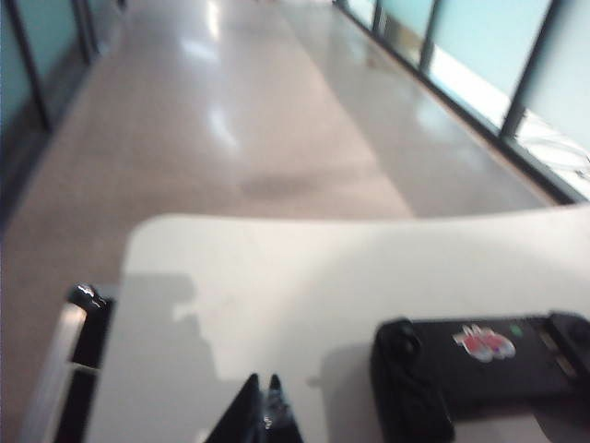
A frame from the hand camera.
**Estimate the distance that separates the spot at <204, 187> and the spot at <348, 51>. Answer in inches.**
Looks like 91.7 in.

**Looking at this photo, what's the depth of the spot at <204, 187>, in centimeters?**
Its depth is about 178.8 cm.

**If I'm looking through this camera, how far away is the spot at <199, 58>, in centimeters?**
Maybe 308.4 cm.

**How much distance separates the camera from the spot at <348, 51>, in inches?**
It's 139.5 in away.

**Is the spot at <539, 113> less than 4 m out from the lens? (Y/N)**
Y

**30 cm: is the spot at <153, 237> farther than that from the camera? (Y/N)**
Y

